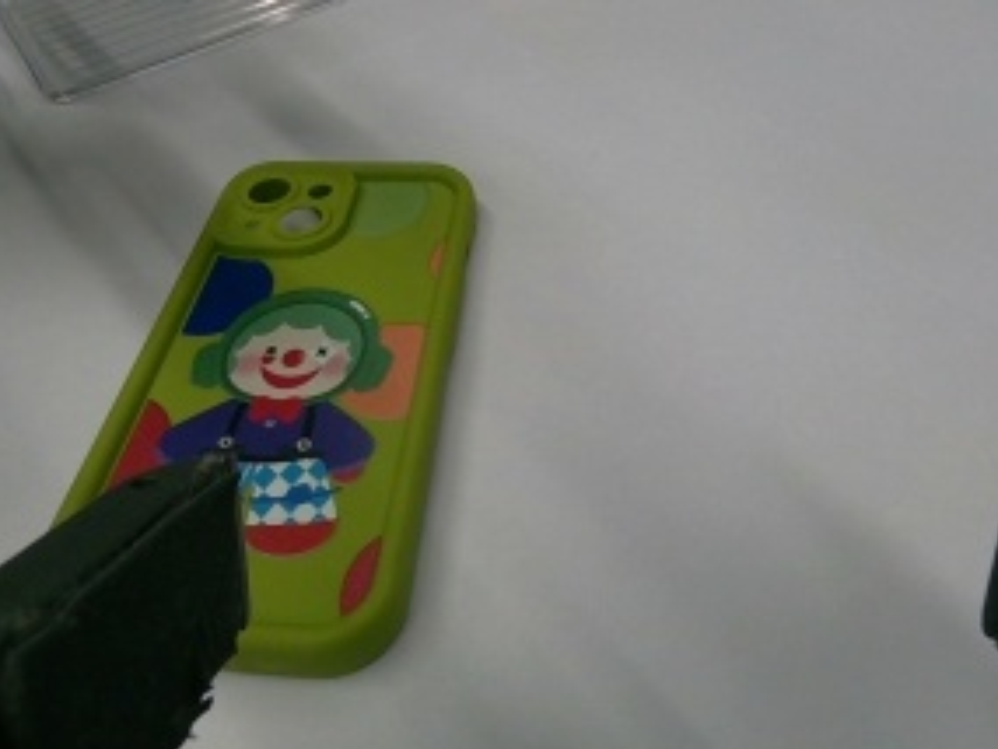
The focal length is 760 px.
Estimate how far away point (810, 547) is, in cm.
16.3
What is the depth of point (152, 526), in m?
0.066
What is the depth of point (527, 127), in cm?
26.2
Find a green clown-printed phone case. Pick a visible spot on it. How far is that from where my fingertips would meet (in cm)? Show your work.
Where the fingertips would meet: pixel (598, 464), depth ≈ 11.2 cm
Green clown-printed phone case: pixel (288, 372), depth ≈ 18.4 cm
Ahead = object depth - fingertip depth = 18.4 - 11.2 = 7.2 cm
Right of the fingertips ≈ -6.9 cm
Down from the fingertips ≈ -1.8 cm
Distance = √(ahead² + right² + down²) = √(7.2² + (-6.9)² + (-1.8)²) = 10.1 cm
